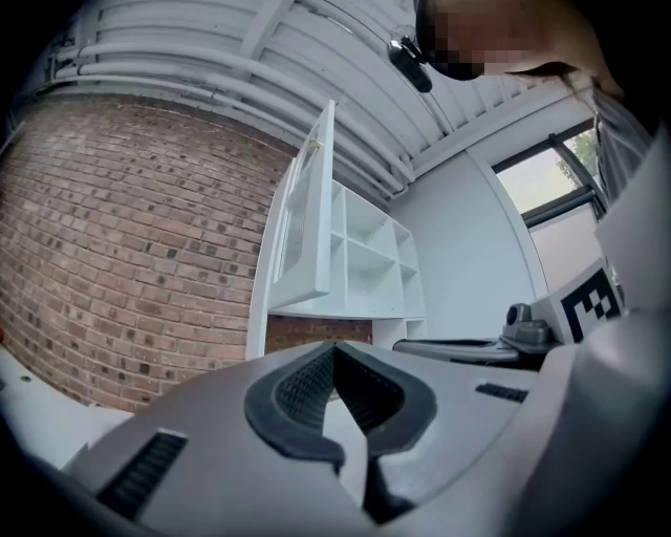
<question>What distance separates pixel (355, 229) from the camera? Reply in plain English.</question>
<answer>I'd estimate 113.7 cm.</answer>
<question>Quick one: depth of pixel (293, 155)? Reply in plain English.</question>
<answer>Looks like 109.3 cm.</answer>
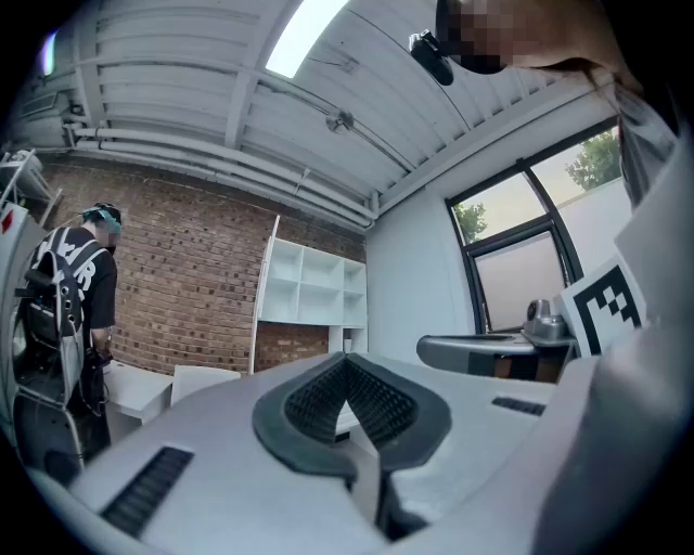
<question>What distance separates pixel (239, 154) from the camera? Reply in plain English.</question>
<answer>I'd estimate 108.2 cm.</answer>
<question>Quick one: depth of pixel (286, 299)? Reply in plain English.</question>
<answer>Looks like 142.8 cm.</answer>
